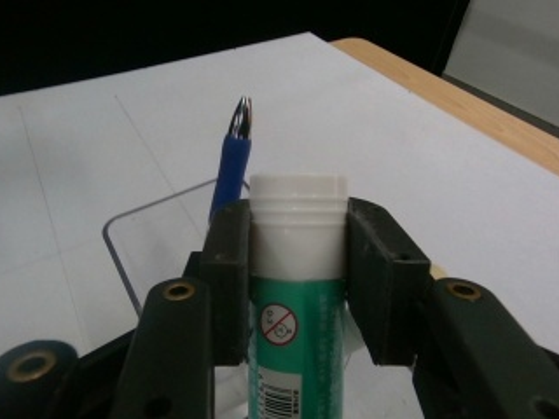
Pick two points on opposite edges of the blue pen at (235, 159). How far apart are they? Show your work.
Physical size ~ 1.2 cm
Opposite edges: (220, 157), (247, 162)
Size in pixels = sqrt((247 - 220)**2 + (162 - 157)**2) = 27 px
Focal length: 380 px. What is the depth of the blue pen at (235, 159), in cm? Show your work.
Depth = focal length * physical size / size in pixels = 380 * 1.2 / 27 = 16.9 cm
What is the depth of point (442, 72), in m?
1.687
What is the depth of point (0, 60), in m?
0.619
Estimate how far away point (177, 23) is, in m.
0.784
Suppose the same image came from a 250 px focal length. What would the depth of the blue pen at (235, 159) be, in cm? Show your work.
Depth = focal length * physical size / size in pixels = 250 * 1.2 / 27 = 11.1 cm
